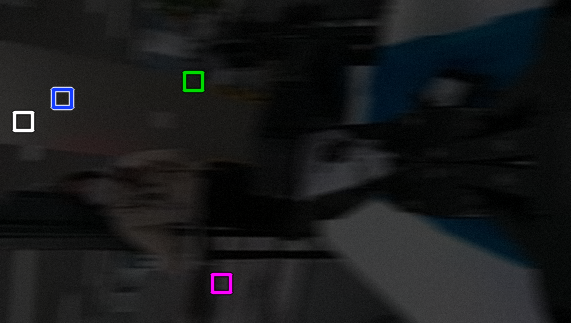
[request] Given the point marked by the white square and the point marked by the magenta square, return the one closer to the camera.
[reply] the point marked by the white square
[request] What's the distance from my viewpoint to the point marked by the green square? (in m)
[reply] 2.22 metres
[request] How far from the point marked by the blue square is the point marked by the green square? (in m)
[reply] 0.85 metres
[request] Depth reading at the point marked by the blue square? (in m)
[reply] 1.89 metres
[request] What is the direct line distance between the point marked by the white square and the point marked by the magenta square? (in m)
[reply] 3.80 metres
